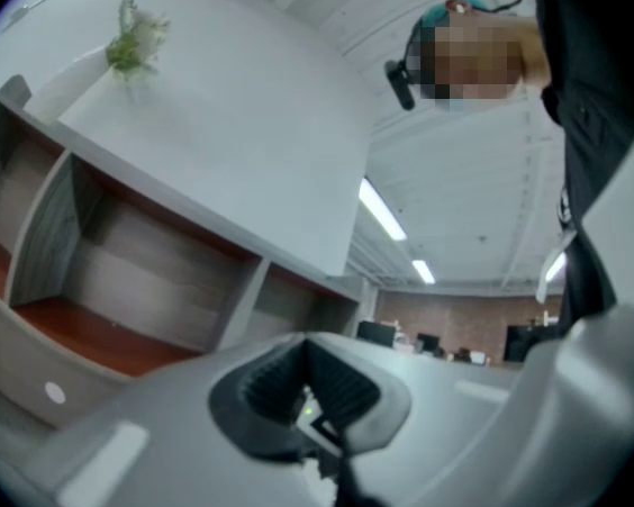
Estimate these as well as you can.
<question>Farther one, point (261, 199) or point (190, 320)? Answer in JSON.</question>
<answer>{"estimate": "point (261, 199)"}</answer>
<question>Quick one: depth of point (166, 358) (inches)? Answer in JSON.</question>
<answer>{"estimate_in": 7.0}</answer>
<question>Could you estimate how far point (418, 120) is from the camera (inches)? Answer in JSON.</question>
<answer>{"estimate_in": 45.2}</answer>
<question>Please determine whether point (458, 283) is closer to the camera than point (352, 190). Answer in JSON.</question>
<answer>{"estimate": false}</answer>
